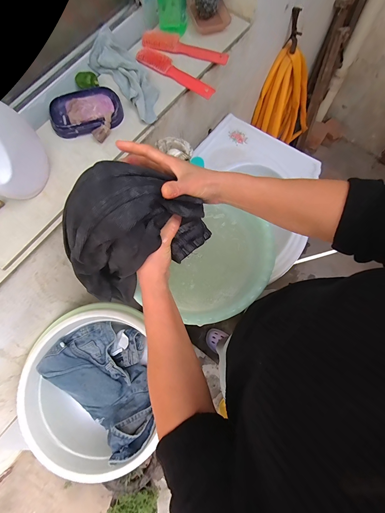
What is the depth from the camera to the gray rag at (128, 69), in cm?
53.6
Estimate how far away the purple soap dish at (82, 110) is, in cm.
52.2
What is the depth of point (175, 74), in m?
0.55
